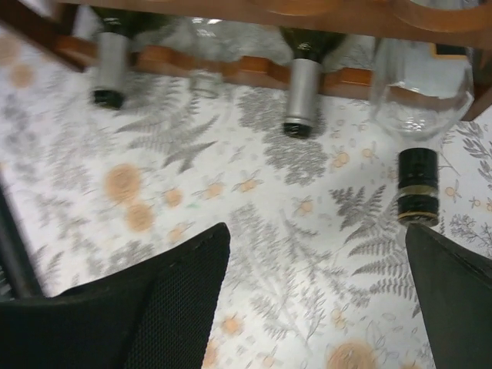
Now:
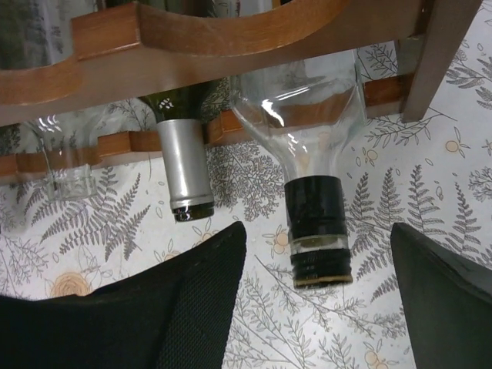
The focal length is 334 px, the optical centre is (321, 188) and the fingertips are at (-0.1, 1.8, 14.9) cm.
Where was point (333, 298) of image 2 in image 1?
[326, 262]
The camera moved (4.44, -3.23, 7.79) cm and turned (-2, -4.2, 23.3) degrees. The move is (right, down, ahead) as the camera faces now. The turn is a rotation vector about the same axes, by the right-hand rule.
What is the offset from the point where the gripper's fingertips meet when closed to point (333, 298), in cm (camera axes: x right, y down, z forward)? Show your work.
Match in image 1: (326, 262)
Lens distortion: small
Without the rotation = (326, 262) rotated by (2, 4.2, -23.3) degrees = (376, 238)
Disparity in y = 238 - 298 = -60 px
Pixels from centre = 238 - 188 = 50 px
Depth = (focal length · move down - pixels from centre · move ahead) / disparity = (334 · (-3.23) - 50 · 7.79) / (-60) = (-1078.82 - 389.5) / (-60) = -1468.32 / (-60) = 24.5 cm
Right of the camera = (x - centre x) · depth / focal length = (333 - 321) · 24.5 / 334 = 0.9 cm
Down from the camera = (y - centre y) · depth / focal length = (298 - 188) · 24.5 / 334 = 8.1 cm
Offset = (right, down, depth) - fingertips = (0.9, 8.1, 24.5) - (-0.1, 1.8, 14.9) = (1.0, 6.3, 9.6) cm
Between the fingers? no
